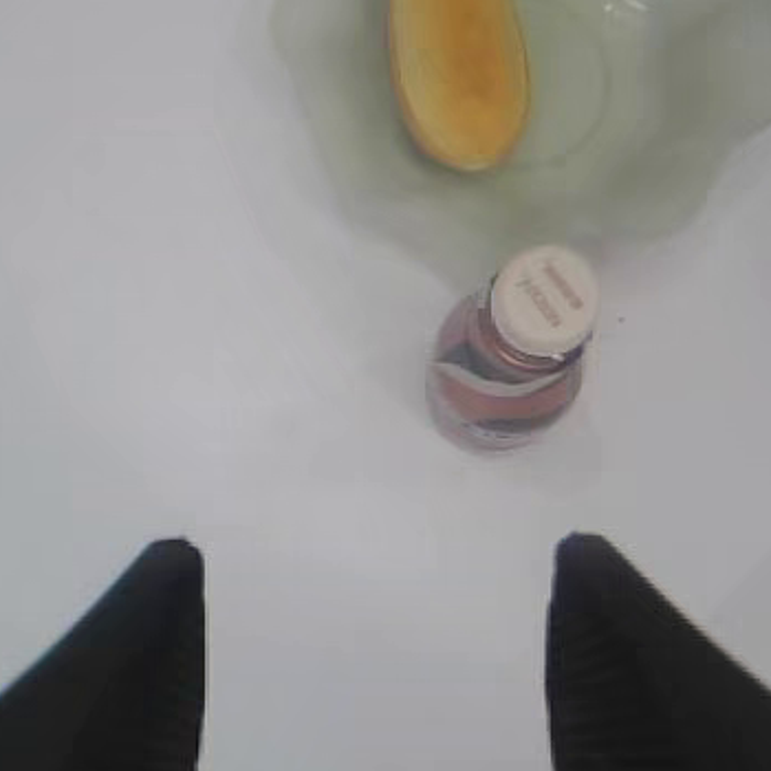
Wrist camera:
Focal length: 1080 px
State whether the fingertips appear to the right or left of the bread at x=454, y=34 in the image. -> left
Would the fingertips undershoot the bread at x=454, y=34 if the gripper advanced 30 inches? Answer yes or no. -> no
